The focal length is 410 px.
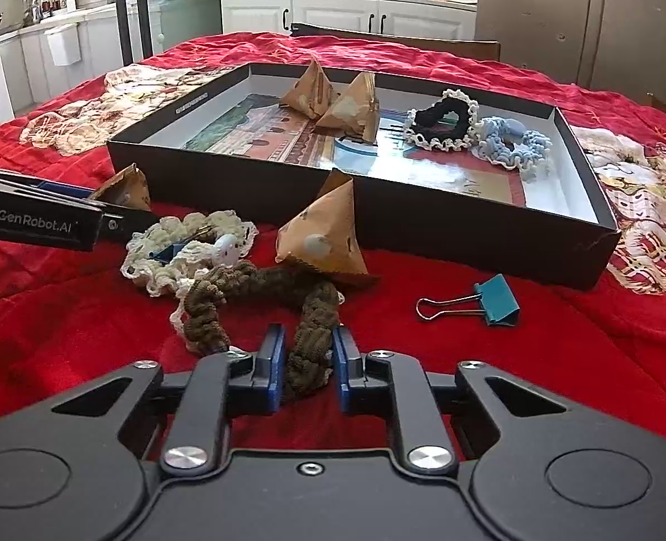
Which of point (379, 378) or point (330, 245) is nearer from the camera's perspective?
point (379, 378)

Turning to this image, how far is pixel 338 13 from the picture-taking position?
5.475 ft

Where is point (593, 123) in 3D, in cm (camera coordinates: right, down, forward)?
(31.7, -16.8, 40.8)

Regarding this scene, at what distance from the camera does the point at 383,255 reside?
22.3 cm

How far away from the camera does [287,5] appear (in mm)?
1733

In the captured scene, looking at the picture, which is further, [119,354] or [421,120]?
[421,120]

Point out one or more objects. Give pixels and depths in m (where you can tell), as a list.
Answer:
- black box [424,219]: 0.208 m
- cream scrunchie [190,242]: 0.195 m
- black scrunchie [444,119]
- brown scrunchie [257,286]: 0.177 m
- light blue scrunchie [513,144]: 0.311 m
- teal binder clip [497,300]: 0.189 m

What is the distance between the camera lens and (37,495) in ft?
0.13

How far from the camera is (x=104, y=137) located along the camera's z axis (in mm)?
352

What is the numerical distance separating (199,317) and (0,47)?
3879 millimetres

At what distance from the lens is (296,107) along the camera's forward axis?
35.3 centimetres

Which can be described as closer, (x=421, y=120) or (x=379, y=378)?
(x=379, y=378)

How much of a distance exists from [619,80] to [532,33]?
34.9 cm

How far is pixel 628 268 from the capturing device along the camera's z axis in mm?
216

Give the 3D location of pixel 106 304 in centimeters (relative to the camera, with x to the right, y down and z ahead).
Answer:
(-11.2, 1.9, 18.5)

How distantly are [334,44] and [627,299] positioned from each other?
1.979 ft

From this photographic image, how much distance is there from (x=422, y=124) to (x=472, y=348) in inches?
8.79

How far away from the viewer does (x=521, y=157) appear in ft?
0.93
